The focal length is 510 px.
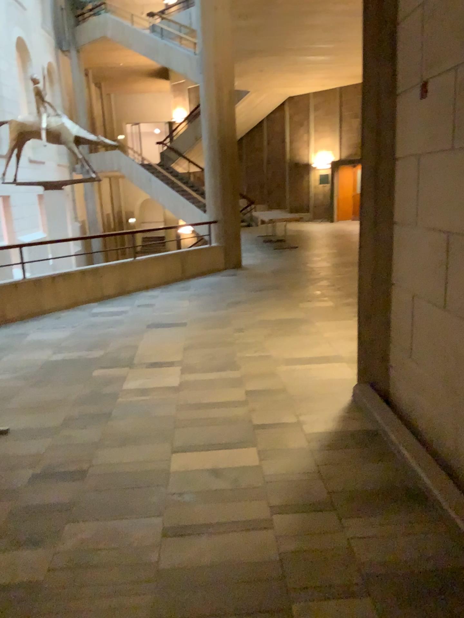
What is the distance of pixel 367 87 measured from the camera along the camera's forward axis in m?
3.23

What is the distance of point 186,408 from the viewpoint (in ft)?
11.7

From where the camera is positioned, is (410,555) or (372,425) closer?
(410,555)

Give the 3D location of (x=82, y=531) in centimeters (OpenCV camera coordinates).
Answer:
(-68, 102, 233)

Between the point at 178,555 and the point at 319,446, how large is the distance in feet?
3.68

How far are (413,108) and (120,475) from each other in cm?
258

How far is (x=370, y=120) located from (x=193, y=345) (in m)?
2.62

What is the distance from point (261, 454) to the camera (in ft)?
9.59

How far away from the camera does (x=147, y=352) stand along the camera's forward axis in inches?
189

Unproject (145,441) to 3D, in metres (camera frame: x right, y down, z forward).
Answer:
(-0.53, 0.82, 3.11)

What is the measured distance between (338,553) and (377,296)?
73.2 inches

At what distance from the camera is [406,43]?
2928mm

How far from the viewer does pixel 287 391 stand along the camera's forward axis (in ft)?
12.4

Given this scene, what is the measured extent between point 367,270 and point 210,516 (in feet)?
6.51

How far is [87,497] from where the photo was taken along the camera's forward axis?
8.46 feet

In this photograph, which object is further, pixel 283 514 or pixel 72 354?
pixel 72 354

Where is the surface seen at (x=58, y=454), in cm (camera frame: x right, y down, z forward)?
(-103, 86, 301)

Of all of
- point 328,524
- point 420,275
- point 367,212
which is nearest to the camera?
point 328,524

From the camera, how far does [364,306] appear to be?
3.61m

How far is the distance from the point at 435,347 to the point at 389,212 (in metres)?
0.99

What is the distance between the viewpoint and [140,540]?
2.25 m

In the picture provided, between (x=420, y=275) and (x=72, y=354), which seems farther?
(x=72, y=354)

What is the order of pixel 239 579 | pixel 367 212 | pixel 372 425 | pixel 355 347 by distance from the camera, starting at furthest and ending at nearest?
pixel 355 347 → pixel 367 212 → pixel 372 425 → pixel 239 579
